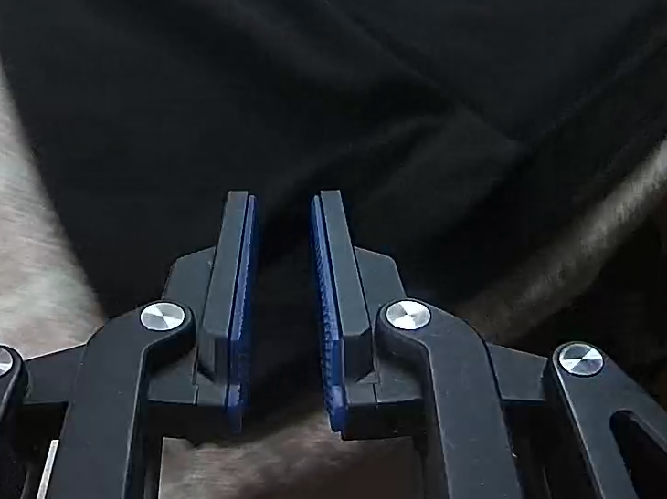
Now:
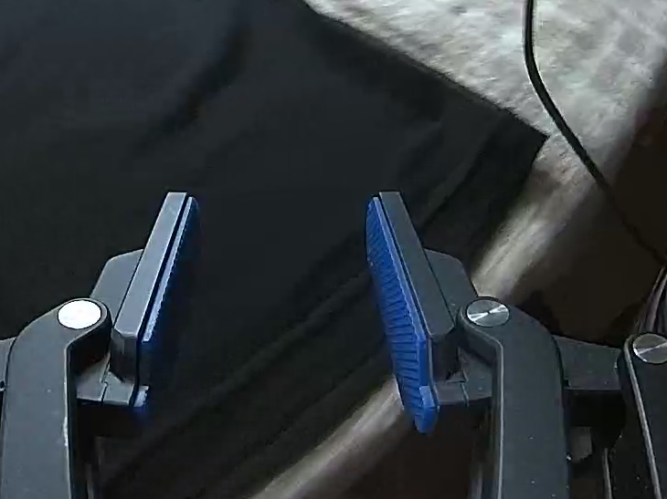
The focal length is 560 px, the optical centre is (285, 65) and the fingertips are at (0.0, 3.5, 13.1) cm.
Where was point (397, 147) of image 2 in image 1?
out of view
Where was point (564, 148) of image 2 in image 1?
out of view
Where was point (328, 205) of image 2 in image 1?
[586, 15]
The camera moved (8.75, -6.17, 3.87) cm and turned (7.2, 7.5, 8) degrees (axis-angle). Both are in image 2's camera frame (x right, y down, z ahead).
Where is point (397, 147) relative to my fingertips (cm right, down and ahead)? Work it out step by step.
Match in image 1: out of view, so can't triangulate
Depth by eye ≈ 19.5 cm
Right of the camera = (x - centre x) * depth / focal length = (397 - 285) * 19.5 / 560 = 3.9 cm
Down from the camera = (y - centre y) * depth / focal length = (147 - 65) * 19.5 / 560 = 2.9 cm
Offset = (right, down, depth) - fingertips = (3.9, 2.9, 19.5) - (0.0, 3.5, 13.1) = (3.9, -0.6, 6.4) cm
Would the fingertips close on that exact spot? no
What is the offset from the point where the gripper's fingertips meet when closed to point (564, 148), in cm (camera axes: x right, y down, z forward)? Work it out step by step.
Match in image 1: out of view, so can't triangulate
Depth by eye ≈ 20.4 cm
Right of the camera ≈ 11.2 cm
Down from the camera ≈ 3.4 cm
Offset = (right, down, depth) - fingertips = (11.2, 3.4, 20.4) - (0.0, 3.5, 13.1) = (11.2, -0.1, 7.3) cm
Would the fingertips close on that exact spot? no
